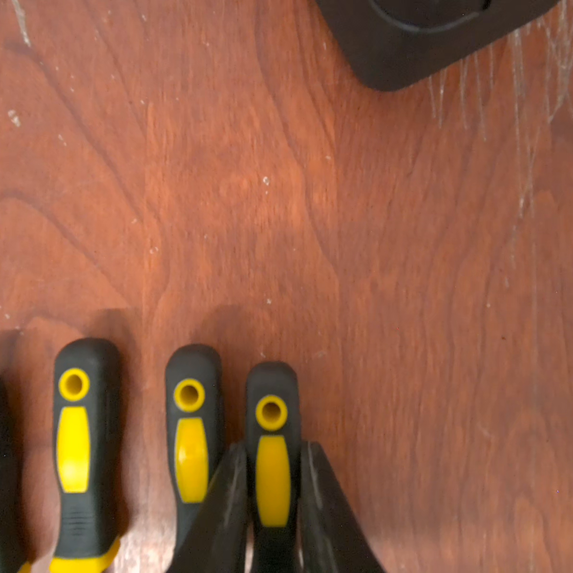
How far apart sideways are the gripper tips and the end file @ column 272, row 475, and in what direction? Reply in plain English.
0.1 inches to the left, roughly.

